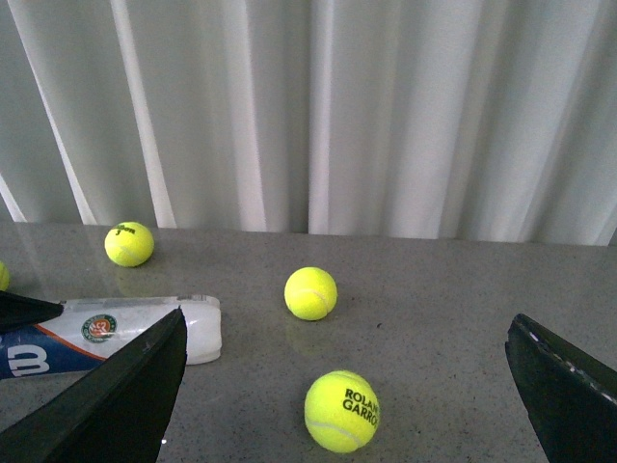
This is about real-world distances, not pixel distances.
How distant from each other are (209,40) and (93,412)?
0.584 metres

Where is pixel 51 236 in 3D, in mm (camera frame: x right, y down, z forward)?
(-459, 1, 679)

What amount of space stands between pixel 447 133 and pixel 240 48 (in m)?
0.333

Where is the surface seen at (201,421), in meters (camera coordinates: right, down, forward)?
(-0.105, 0.181, 0.374)

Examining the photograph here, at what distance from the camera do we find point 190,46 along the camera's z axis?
55.4 centimetres

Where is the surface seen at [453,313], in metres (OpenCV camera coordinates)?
(0.197, 0.106, 0.520)

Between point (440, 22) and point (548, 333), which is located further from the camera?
point (440, 22)

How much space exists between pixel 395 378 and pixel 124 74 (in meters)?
0.569

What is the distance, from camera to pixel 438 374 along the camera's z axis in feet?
1.410

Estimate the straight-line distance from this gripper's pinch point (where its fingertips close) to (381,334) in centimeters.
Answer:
40.6

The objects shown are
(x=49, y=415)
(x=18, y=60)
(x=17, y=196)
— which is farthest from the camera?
(x=17, y=196)

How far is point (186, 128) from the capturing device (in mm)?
618

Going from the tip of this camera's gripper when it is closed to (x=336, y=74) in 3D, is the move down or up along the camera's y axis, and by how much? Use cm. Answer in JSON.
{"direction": "up", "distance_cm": 25.6}

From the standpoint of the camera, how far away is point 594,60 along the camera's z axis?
0.546 meters

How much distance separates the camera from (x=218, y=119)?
0.613 m

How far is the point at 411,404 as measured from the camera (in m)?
0.396

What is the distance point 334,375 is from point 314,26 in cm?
46.1

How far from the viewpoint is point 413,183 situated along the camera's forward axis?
25.85 inches

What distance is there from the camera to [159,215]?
2.275 ft

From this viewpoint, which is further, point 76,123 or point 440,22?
point 76,123

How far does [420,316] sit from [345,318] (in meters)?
0.102

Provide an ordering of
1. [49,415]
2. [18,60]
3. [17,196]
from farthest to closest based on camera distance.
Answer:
[17,196], [18,60], [49,415]

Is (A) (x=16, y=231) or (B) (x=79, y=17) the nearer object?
(B) (x=79, y=17)

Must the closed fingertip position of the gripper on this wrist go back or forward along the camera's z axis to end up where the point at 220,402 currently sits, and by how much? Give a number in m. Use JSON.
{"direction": "forward", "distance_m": 0.292}

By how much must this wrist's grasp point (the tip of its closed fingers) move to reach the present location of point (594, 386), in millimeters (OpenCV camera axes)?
(46, 6, -28)

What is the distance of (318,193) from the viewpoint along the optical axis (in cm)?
66.7

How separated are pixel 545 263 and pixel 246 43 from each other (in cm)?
57.9
